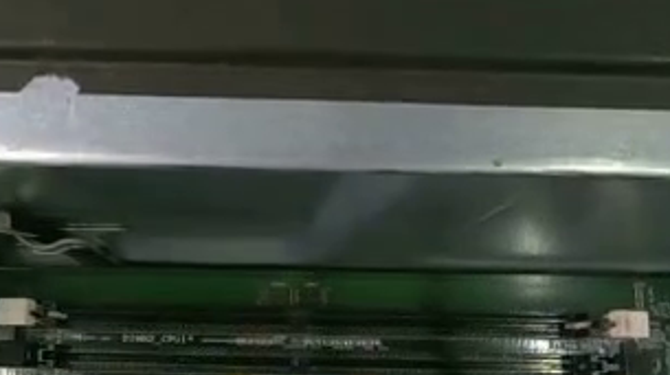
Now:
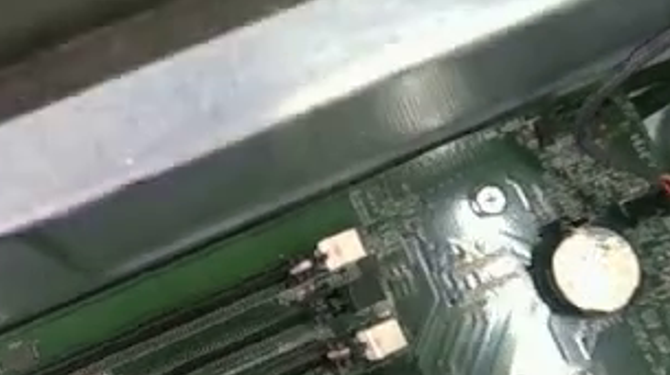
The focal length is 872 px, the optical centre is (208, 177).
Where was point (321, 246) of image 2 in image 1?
[611, 315]
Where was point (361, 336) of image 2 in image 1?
out of view
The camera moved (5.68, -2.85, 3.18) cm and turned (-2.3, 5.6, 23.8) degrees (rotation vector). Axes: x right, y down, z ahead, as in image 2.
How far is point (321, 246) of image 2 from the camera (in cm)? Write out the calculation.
Same point in image 1: (611, 315)
Lens distortion: small
Corrected for the turn = (611, 315) rotated by (2.3, -5.6, -23.8) degrees = (526, 126)
Parallax in x = 526 - 321 = 205 px
Pixels from centre = 526 - 208 = 318 px
Depth = (focal length * move right - pixels from centre * move ahead) / parallax = (872 * 5.68 - 318 * 3.18) / 205 = (4952.96 - 1011.24) / 205 = 3941.72 / 205 = 19.2 cm
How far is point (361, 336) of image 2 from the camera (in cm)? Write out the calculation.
Same point in image 1: out of view, so can't triangulate
Depth ~ 18.7 cm
